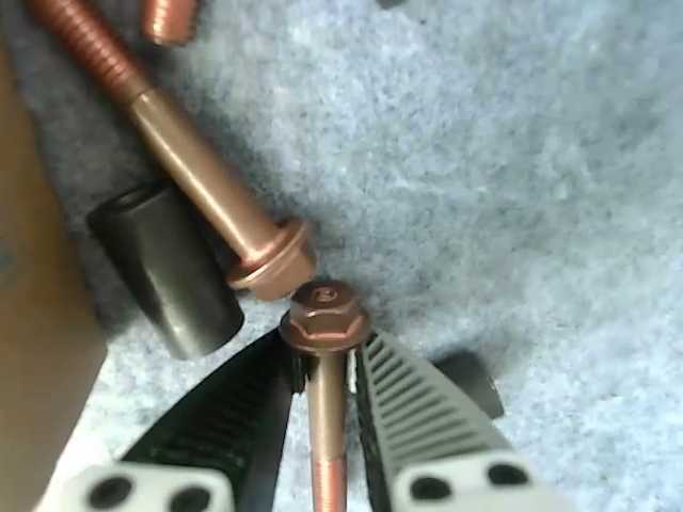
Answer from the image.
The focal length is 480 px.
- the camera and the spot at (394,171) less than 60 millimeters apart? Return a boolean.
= false
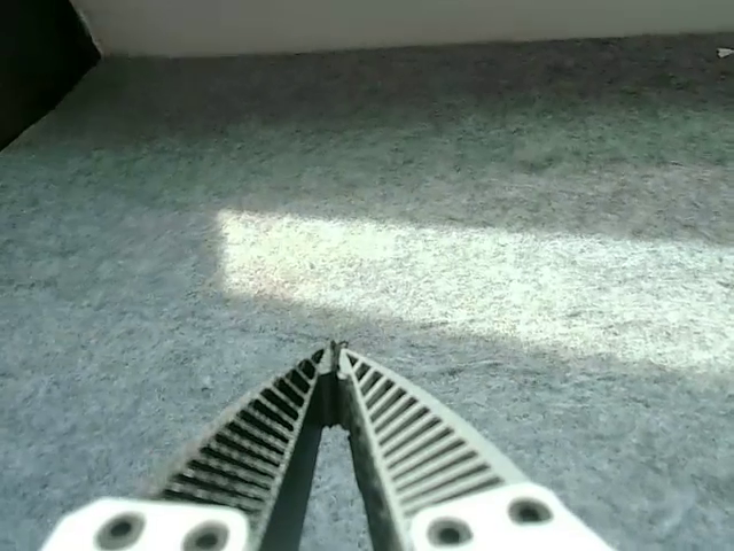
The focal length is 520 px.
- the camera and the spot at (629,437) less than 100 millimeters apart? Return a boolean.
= false
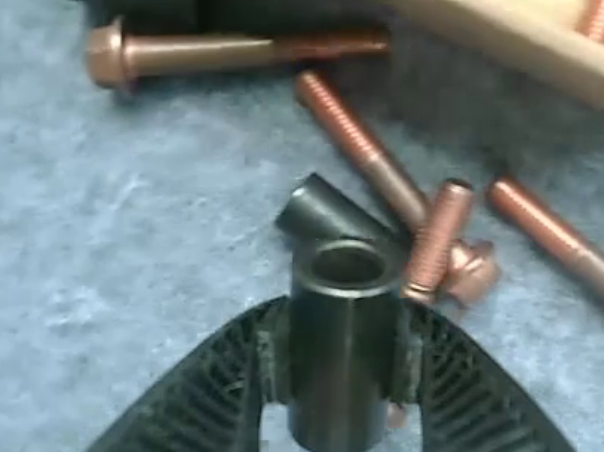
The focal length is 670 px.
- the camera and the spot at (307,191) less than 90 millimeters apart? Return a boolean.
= false
